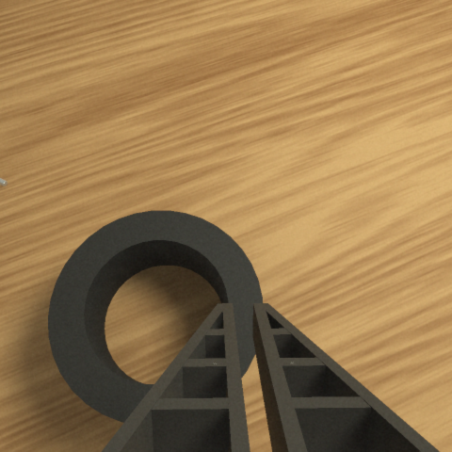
<question>What is pixel (27, 177)'s position relative to the fingertips, in the tool frame?</question>
<answer>Left by 144 mm, then up by 19 mm, then forward by 177 mm.</answer>
<question>Gripper vs pixel (397, 11) in the camera picture: move up or move down to point straight at it?</question>
<answer>Up.</answer>
<question>Along the line the hand is pointing, how far ahead of the fingertips does the roll of tape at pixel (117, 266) lie?</question>
<answer>Roughly 105 mm.</answer>
